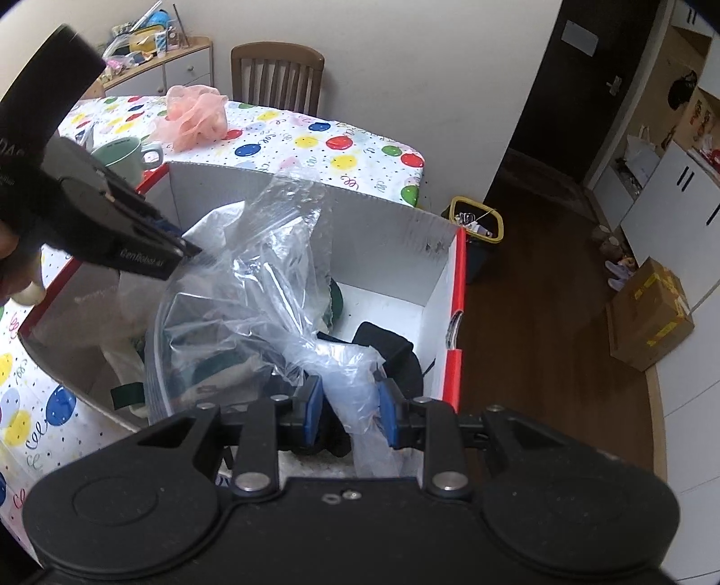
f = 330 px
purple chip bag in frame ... no
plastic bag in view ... yes
